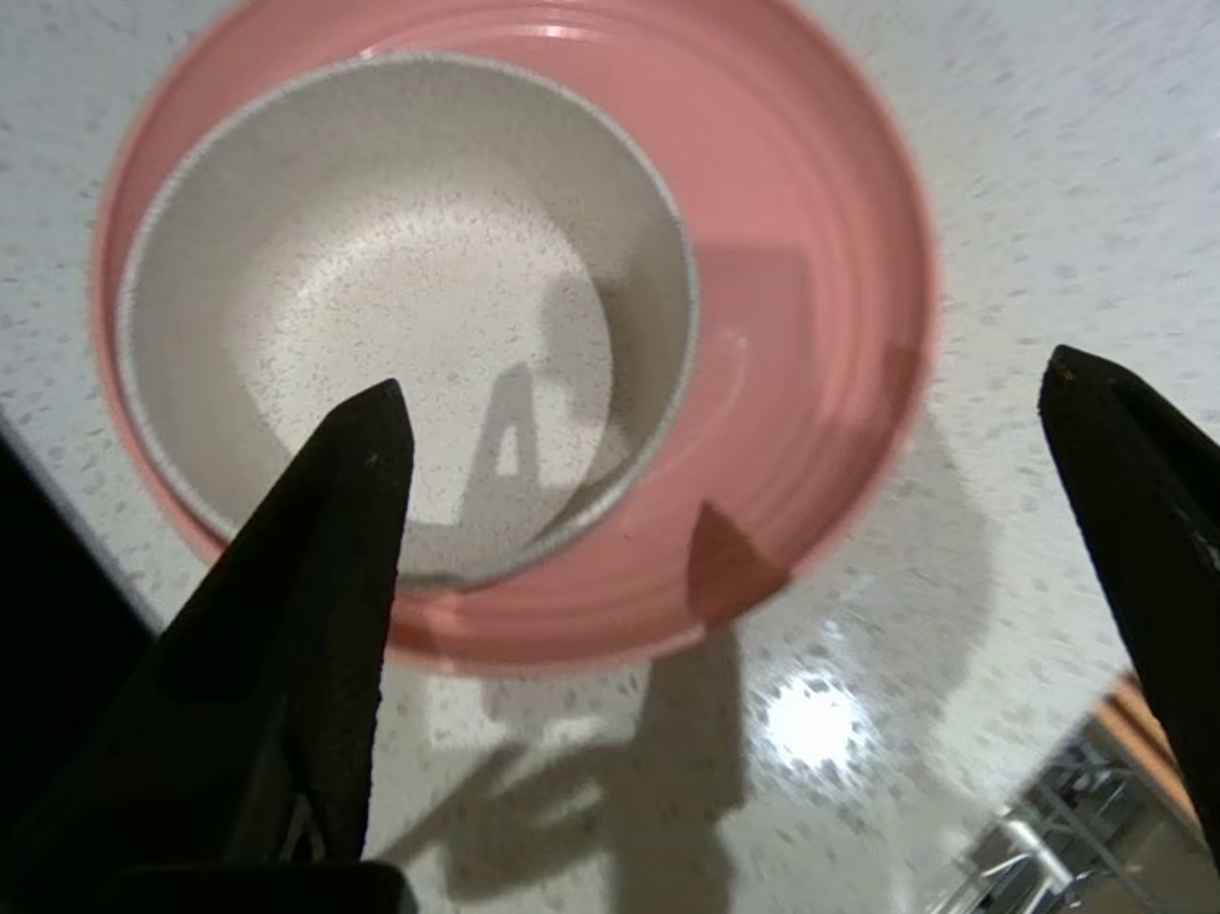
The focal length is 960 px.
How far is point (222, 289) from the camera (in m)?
0.233
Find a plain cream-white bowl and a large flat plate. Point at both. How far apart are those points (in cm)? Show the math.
Plain cream-white bowl: pixel (406, 308), depth ≈ 25.0 cm
Large flat plate: pixel (801, 276), depth ≈ 25.3 cm
Gap across the image ≈ 10.4 cm
Depth gap = 25.3 − 25.0 = 0.3 cm
Distance = √(gap across the image² + depth gap²) = √(10.4² + 0.3²) = 10.4 cm
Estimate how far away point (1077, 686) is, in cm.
23.5
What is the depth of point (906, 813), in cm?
22.6
